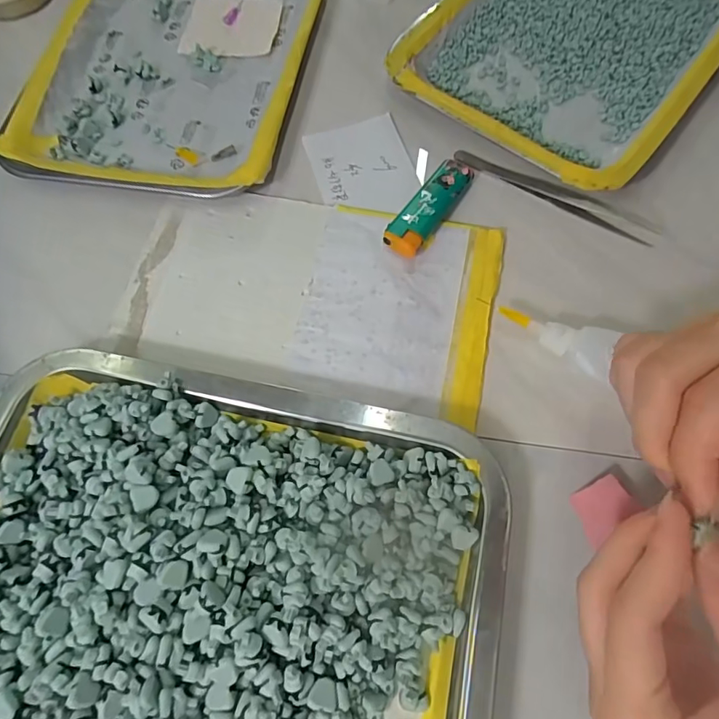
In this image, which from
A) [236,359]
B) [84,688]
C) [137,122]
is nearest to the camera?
[84,688]

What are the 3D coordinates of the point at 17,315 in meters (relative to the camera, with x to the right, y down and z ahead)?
(-0.205, -0.027, 0.310)

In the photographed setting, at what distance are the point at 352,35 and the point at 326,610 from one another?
1.321ft

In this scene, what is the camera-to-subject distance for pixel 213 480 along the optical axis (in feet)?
0.78

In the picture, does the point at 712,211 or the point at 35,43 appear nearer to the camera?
the point at 712,211

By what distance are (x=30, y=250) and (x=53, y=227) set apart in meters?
0.02

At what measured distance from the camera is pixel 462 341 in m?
0.28

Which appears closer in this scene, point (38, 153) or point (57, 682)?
point (57, 682)

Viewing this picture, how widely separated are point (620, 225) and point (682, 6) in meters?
0.21

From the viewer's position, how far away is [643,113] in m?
0.34

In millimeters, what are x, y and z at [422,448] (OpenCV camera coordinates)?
(31, 43, 251)

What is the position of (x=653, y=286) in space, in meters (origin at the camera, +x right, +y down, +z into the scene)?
(0.173, -0.043, 0.293)

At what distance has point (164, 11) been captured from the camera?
0.40 meters

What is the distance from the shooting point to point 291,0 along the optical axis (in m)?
0.40

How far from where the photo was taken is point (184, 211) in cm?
32.9

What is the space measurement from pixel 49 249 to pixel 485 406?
0.933ft

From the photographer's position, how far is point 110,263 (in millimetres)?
321

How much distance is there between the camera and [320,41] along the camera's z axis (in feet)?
1.28

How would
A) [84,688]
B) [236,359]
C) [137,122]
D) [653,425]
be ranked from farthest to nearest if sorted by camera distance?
1. [137,122]
2. [236,359]
3. [84,688]
4. [653,425]

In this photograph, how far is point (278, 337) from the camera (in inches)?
11.51

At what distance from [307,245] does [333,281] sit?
3.1cm

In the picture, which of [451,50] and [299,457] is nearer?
[299,457]

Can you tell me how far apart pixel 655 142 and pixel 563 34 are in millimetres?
124
